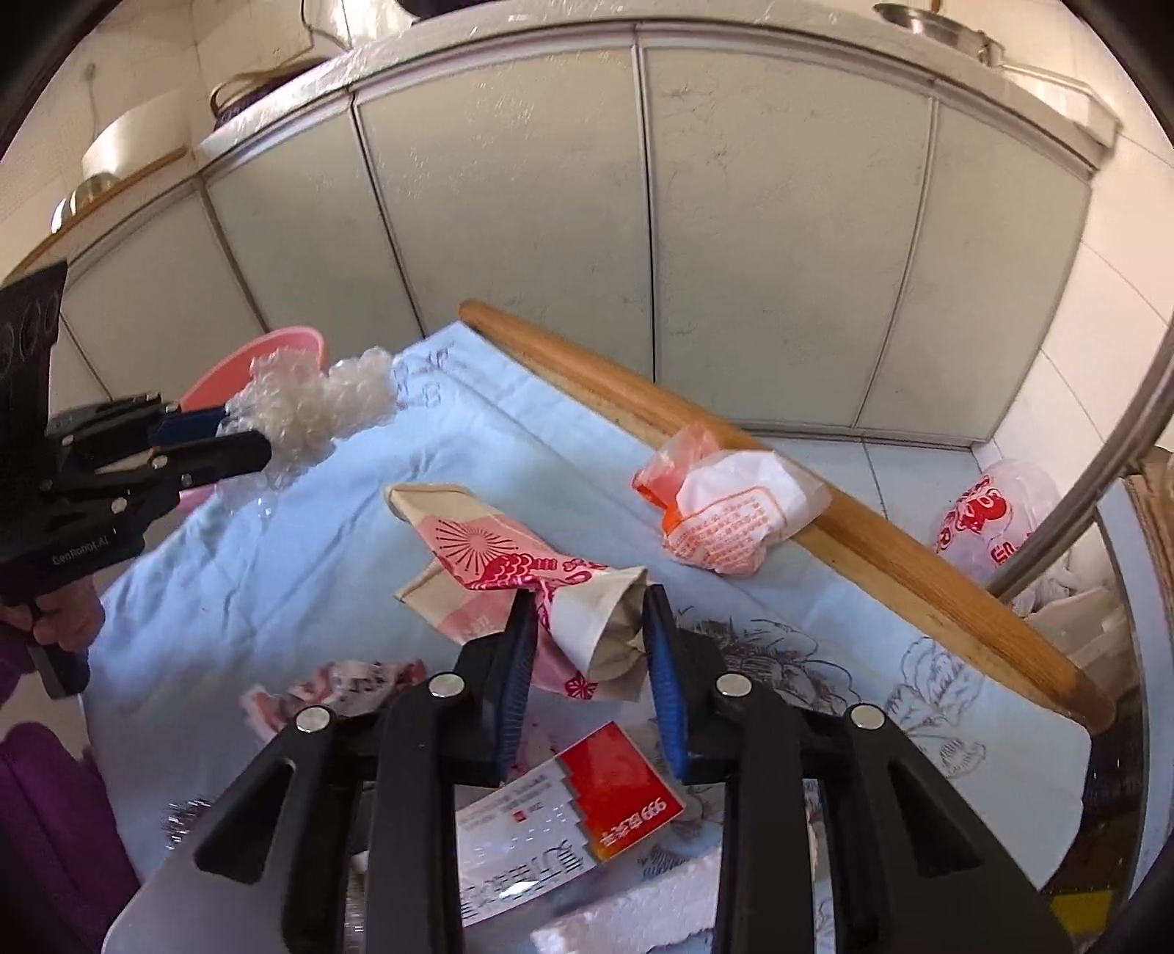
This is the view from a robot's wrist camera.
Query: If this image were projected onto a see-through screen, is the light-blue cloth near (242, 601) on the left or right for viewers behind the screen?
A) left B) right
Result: B) right
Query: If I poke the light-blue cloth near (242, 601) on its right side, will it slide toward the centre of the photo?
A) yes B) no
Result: B) no
